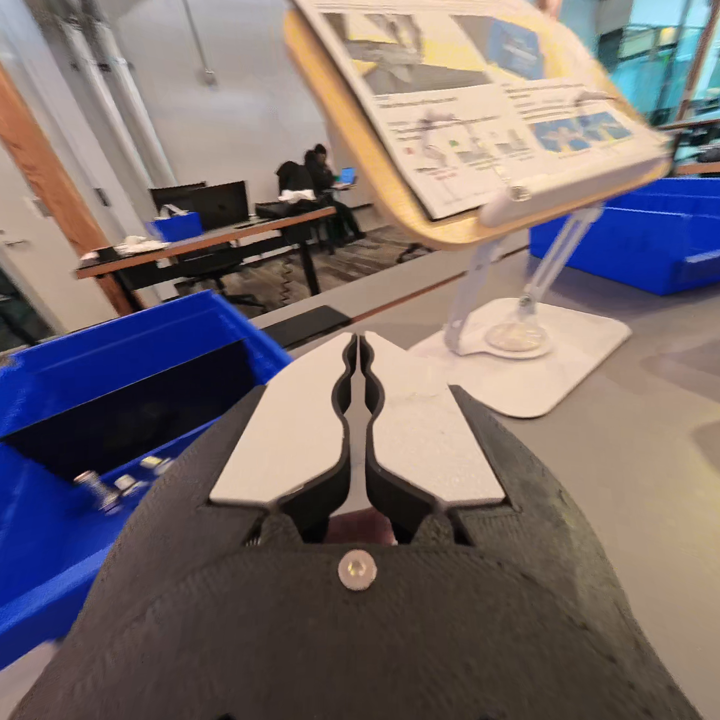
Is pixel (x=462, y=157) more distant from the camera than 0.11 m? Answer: yep
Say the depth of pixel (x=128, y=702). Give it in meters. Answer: The depth is 0.037 m.
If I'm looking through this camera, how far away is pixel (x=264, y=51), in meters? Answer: Somewhere near 3.615 m.
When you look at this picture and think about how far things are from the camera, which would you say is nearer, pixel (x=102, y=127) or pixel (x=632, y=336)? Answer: It's pixel (x=632, y=336).
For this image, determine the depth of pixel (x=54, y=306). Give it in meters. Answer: 3.019 m or so.
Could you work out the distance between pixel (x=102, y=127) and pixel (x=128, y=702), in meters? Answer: Best guess: 4.642 m.
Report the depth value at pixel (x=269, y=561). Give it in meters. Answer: It's 0.050 m away.
